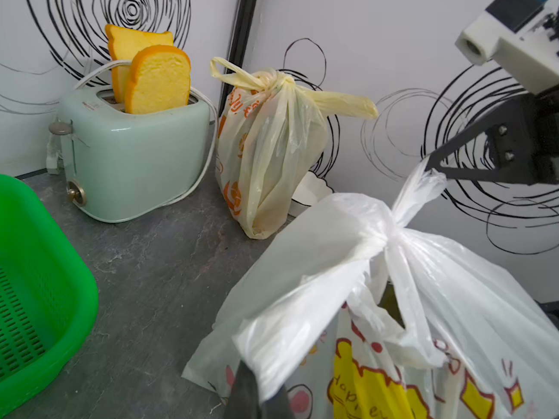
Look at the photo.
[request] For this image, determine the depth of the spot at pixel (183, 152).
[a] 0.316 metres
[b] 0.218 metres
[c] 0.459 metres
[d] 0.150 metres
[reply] c
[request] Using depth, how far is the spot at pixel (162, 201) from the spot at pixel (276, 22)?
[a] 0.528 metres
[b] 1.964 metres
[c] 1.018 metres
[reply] a
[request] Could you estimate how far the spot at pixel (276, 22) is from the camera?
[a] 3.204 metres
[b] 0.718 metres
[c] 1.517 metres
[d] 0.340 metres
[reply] b
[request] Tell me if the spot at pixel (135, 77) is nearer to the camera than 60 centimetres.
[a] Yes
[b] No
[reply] a
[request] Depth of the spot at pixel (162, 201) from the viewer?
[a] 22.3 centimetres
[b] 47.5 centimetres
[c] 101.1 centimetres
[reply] b
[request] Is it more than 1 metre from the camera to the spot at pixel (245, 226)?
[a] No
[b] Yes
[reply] a
